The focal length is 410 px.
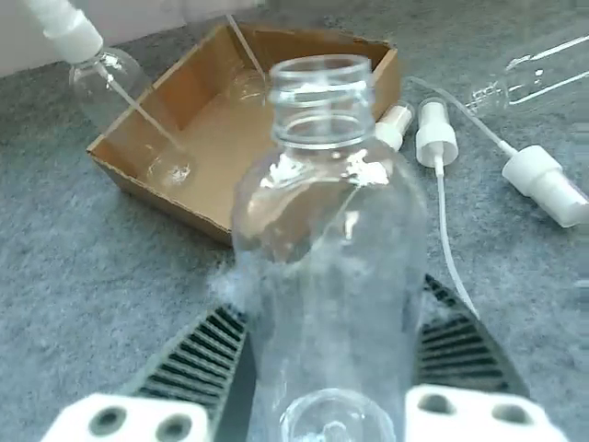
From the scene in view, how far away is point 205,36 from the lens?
0.972ft

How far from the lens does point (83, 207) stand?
1.010 ft

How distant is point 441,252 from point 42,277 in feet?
0.829

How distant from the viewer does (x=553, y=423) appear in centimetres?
16.6

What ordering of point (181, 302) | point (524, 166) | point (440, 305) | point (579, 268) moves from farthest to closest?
point (181, 302) → point (524, 166) → point (579, 268) → point (440, 305)

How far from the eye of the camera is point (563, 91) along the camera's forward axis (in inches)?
10.09

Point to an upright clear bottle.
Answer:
[327,250]

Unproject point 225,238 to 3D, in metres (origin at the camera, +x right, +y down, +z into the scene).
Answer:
(-0.039, 0.011, 0.236)

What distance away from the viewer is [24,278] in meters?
0.281

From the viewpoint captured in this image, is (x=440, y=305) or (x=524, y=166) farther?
(x=524, y=166)

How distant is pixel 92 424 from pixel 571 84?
0.303 m

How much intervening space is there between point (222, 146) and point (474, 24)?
8.26 inches

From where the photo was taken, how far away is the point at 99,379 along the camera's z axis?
0.739ft

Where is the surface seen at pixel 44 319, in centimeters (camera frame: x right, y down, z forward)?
(-15.4, 6.2, 25.8)

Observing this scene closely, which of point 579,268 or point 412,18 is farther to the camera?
point 412,18

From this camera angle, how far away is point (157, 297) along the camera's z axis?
246 millimetres

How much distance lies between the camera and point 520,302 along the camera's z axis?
195 millimetres

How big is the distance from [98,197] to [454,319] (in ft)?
0.921
